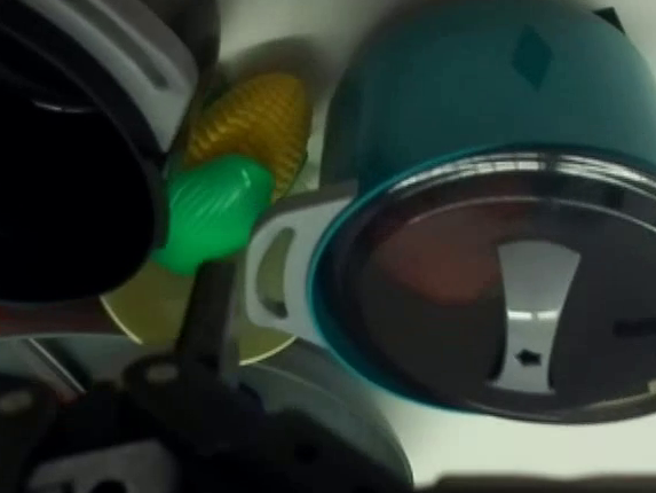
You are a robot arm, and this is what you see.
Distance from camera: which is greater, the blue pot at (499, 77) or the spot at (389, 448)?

spot at (389, 448)

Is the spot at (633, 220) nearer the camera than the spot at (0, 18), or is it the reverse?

spot at (0, 18)

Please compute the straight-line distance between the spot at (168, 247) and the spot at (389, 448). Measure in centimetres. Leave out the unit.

16.2

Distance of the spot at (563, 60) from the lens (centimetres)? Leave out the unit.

22.4

